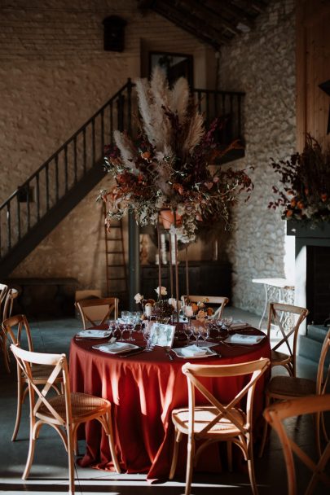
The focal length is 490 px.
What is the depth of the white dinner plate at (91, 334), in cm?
364.1
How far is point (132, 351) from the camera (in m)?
3.127
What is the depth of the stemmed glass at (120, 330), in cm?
372.7
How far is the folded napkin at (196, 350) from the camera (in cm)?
307.4
